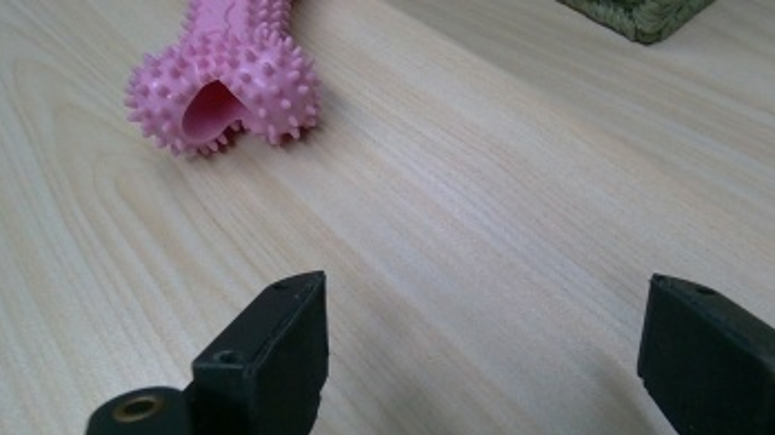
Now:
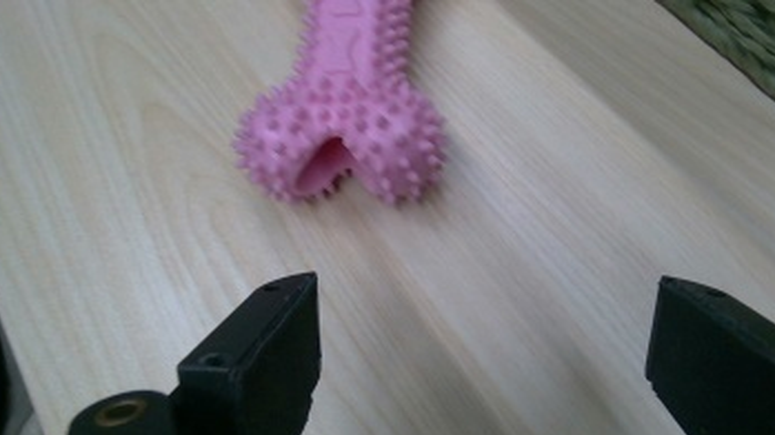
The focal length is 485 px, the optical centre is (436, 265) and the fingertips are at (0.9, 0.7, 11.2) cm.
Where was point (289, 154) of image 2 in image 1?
[172, 96]
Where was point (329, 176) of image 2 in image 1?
[221, 128]
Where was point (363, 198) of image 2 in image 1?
[255, 148]
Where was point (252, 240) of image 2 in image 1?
[153, 195]
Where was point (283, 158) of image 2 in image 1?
[167, 101]
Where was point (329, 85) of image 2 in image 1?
[207, 41]
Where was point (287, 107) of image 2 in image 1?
[169, 59]
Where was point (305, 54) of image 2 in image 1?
[188, 26]
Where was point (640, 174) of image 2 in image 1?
[500, 95]
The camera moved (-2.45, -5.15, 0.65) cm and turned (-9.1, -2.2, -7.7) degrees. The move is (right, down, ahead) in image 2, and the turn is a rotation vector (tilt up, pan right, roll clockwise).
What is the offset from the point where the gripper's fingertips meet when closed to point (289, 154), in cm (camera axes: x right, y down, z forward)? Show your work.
Match in image 1: (172, 96)
Lens distortion: small
With the camera's turn undone = (172, 96) rotated by (9.1, 2.2, 7.7) degrees = (208, -27)
Shift in y = -27 - 154 = -181 px
Pixels from centre = -27 - 265 = -292 px
Depth = (focal length * move down - pixels from centre * move ahead) / shift = (485 * (-5.15) - (-292) * 0.65) / (-181) = (-2497.75 - (-189.8)) / (-181) = -2307.95 / (-181) = 12.8 cm
Right of the camera = (x - centre x) * depth / focal length = (289 - 436) * 12.8 / 485 = -3.9 cm
Down from the camera = (y - centre y) * depth / focal length = (154 - 265) * 12.8 / 485 = -2.9 cm
Offset = (right, down, depth) - fingertips = (-3.9, -2.9, 12.8) - (0.9, 0.7, 11.2) = (-4.8, -3.6, 1.6) cm
Would the fingertips close on that exact spot? no
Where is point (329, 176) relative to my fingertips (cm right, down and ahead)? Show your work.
Match in image 1: (221, 128)
Lens distortion: small
With the camera's turn undone = (221, 128) rotated by (9.1, 2.2, 7.7) degrees = (256, 15)
Shift in y = 15 - 176 = -161 px
Pixels from centre = 15 - 265 = -250 px
Depth = (focal length * move down - pixels from centre * move ahead) / shift = (485 * (-5.15) - (-250) * 0.65) / (-161) = (-2497.75 - (-162.5)) / (-161) = -2335.25 / (-161) = 14.5 cm
Right of the camera = (x - centre x) * depth / focal length = (329 - 436) * 14.5 / 485 = -3.2 cm
Down from the camera = (y - centre y) * depth / focal length = (176 - 265) * 14.5 / 485 = -2.7 cm
Offset = (right, down, depth) - fingertips = (-3.2, -2.7, 14.5) - (0.9, 0.7, 11.2) = (-4.1, -3.4, 3.3) cm
Would the fingertips close on that exact spot? no
